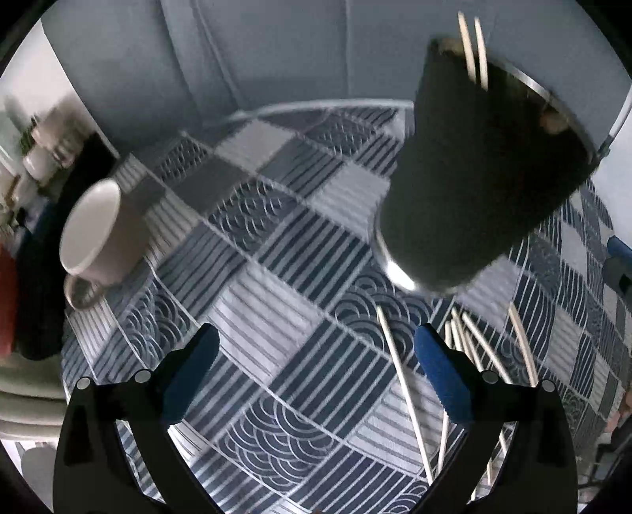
So how far away from us is the dark holder in this picture? [centimetres] Number only.
8.5
From the camera's point of view, is the desk @ (277, 285) more than 10cm away? True or false?
True
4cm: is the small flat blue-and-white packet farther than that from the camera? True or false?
Not in the image
